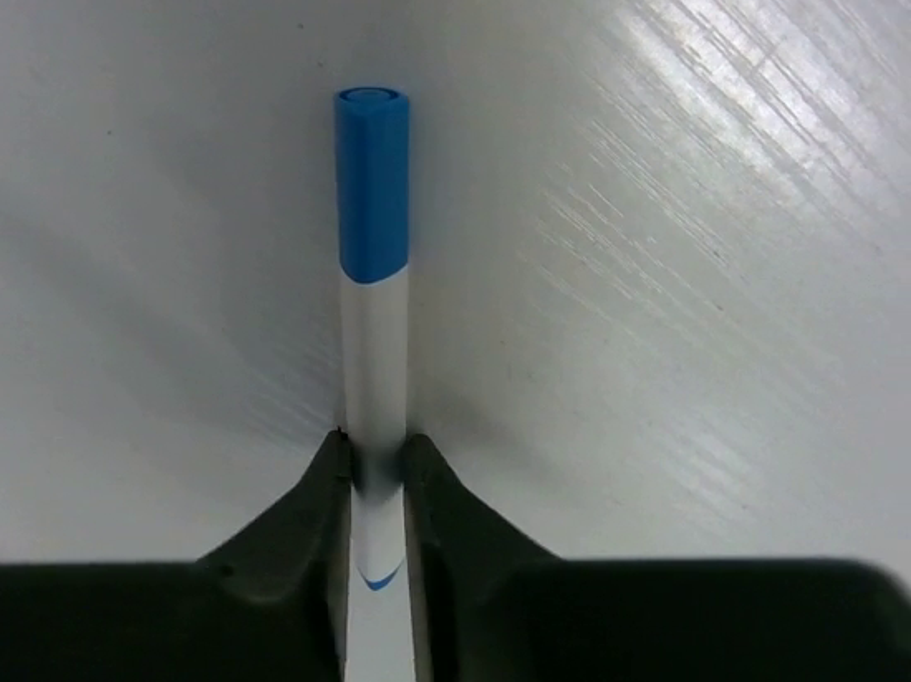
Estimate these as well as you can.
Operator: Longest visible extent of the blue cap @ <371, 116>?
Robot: 3.2 cm
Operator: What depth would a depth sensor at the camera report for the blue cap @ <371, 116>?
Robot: 9.7 cm
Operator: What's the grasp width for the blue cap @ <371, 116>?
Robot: 1.2 cm
